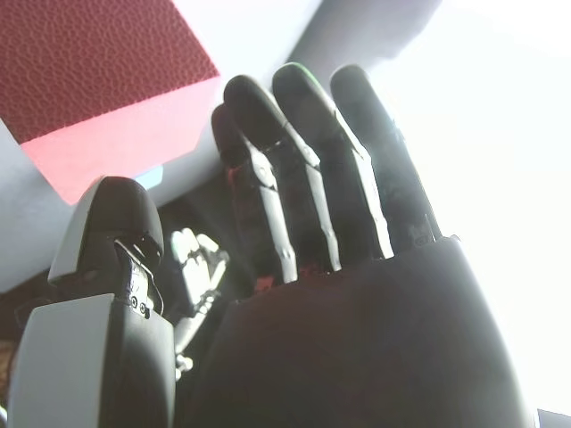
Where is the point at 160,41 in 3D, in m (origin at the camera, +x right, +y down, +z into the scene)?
(-0.074, -0.095, 0.149)

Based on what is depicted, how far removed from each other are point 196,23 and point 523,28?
0.353 metres

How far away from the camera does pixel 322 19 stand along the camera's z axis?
43.1 cm

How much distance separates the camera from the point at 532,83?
352 mm

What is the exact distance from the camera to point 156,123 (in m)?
0.166

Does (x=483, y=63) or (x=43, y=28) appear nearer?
(x=43, y=28)

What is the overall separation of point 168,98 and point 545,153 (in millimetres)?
461

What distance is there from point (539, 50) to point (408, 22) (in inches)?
6.14

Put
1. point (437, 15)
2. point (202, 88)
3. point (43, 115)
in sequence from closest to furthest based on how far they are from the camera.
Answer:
point (43, 115), point (202, 88), point (437, 15)

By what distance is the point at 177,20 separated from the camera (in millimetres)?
156

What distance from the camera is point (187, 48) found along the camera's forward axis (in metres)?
0.155

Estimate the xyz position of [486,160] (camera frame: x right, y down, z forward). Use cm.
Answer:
(26.8, -10.0, 43.4)

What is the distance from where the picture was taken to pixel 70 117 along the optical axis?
121 millimetres

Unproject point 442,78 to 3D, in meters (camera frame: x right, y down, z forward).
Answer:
(0.186, -0.202, 0.398)

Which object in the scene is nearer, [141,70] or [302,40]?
[141,70]

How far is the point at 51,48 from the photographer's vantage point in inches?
4.85

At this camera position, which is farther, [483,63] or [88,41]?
[483,63]

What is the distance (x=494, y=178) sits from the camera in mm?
444

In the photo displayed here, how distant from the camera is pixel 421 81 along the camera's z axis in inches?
16.37

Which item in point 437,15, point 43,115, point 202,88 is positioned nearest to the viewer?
point 43,115

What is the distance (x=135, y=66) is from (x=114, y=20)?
0.025 metres

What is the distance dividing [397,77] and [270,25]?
19.2 cm

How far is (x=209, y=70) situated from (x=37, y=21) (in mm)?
74
